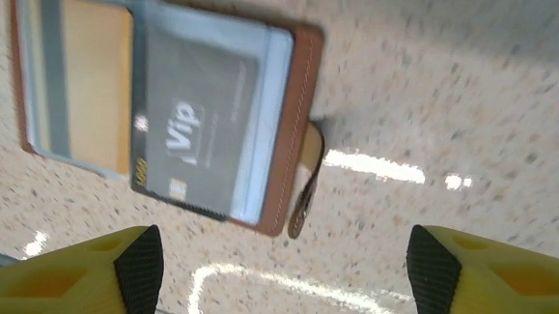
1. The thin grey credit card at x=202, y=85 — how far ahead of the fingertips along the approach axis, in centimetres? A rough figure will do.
8 centimetres forward.
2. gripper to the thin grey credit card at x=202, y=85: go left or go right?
Hmm, left.
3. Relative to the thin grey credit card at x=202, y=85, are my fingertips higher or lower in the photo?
In the photo, the fingertips appear lower than the thin grey credit card at x=202, y=85.
